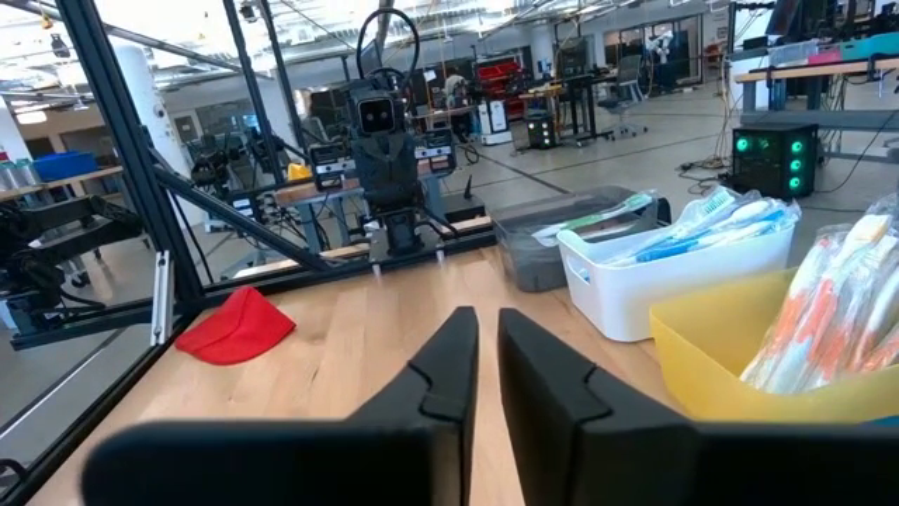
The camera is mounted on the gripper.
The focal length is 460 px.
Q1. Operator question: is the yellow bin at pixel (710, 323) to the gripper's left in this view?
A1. No

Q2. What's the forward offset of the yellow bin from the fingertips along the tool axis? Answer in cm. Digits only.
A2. 22.6

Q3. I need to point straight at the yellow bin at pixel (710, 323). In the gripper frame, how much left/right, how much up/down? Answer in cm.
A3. right by 20.0, down by 12.8

